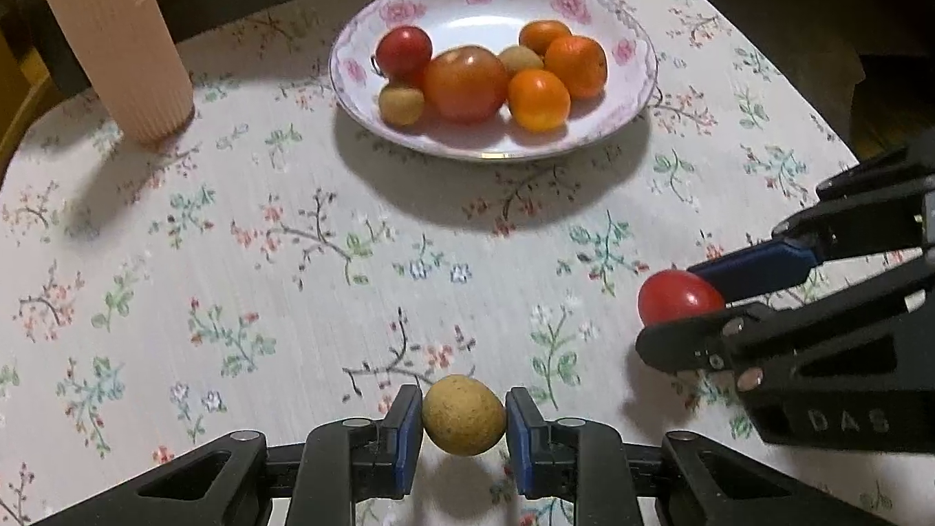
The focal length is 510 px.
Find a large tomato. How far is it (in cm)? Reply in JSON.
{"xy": [466, 85], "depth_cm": 23.5}
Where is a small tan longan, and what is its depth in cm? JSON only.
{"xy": [464, 415], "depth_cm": 14.2}
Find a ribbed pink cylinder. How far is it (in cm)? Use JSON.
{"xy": [101, 2], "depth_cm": 19.1}
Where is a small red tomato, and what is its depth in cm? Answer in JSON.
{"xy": [404, 49], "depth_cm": 23.6}
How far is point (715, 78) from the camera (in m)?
0.293
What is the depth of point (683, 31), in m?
0.320
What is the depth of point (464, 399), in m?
0.144
